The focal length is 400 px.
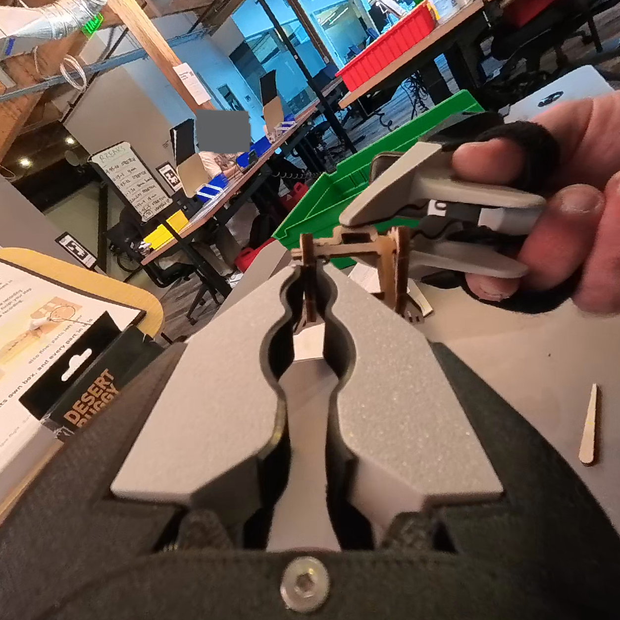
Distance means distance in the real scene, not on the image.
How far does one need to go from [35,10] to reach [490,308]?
486.6cm

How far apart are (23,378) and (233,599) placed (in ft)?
1.195

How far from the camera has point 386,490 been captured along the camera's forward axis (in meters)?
0.066

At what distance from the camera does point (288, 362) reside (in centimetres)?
11.1

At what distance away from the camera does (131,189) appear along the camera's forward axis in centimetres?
173.0

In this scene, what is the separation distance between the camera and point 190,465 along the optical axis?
6.7 cm

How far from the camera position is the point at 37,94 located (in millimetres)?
4895

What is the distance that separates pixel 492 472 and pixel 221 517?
0.151 feet

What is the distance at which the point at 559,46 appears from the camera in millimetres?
1992

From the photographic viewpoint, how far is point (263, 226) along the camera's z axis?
3.062 meters

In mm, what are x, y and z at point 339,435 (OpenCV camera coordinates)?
(5, 23, 72)

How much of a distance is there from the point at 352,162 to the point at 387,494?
2.313 ft

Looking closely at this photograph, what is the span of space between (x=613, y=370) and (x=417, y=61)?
1740 mm

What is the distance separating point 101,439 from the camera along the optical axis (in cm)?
7.2

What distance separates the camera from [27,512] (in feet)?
0.199

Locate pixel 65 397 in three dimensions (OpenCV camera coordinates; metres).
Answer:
(-0.174, 0.062, 0.282)

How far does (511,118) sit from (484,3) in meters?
1.112

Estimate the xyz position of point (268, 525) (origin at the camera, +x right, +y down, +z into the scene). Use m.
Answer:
(-0.035, 0.176, 0.326)
